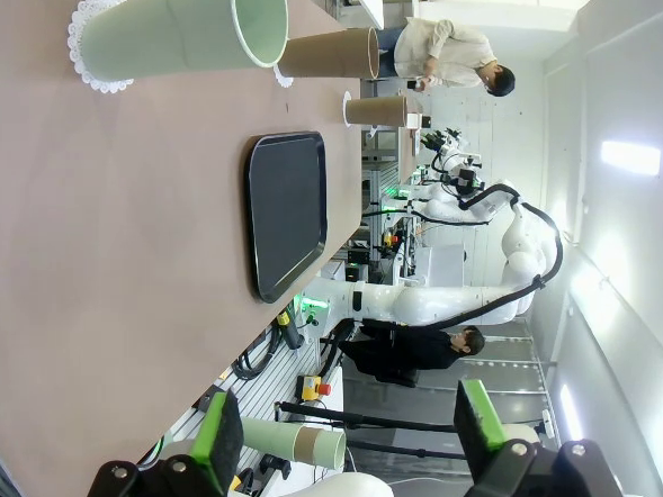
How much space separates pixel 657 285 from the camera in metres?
1.926

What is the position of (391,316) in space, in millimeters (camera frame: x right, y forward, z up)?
(171, 1149, -196)

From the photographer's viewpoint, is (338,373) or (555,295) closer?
(338,373)

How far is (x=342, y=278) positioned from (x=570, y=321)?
8.379 feet

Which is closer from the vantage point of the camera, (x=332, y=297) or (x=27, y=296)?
(x=27, y=296)

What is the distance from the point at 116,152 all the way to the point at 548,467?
377mm

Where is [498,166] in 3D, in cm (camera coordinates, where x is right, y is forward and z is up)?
(224.1, 507.4, 109.3)

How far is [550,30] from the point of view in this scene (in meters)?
3.101

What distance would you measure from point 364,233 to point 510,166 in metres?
3.124

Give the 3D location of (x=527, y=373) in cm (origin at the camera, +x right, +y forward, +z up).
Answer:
(231.9, 427.4, -149.6)

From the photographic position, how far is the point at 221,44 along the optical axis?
0.751ft

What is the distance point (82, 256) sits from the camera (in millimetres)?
297

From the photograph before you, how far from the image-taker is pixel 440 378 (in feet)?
14.801

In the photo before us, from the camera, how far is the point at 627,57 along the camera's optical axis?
2.098 metres

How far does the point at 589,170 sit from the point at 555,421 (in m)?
2.544

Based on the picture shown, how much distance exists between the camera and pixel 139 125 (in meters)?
0.349

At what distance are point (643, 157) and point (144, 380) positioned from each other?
294.0 centimetres

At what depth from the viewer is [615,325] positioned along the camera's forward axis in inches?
99.23

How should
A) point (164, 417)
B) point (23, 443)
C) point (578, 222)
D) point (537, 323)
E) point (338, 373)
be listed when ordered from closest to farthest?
point (23, 443)
point (164, 417)
point (338, 373)
point (578, 222)
point (537, 323)

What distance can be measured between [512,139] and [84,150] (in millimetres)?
5452

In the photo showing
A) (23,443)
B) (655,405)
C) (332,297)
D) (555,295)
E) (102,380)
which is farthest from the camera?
(555,295)

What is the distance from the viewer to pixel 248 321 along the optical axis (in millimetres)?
601
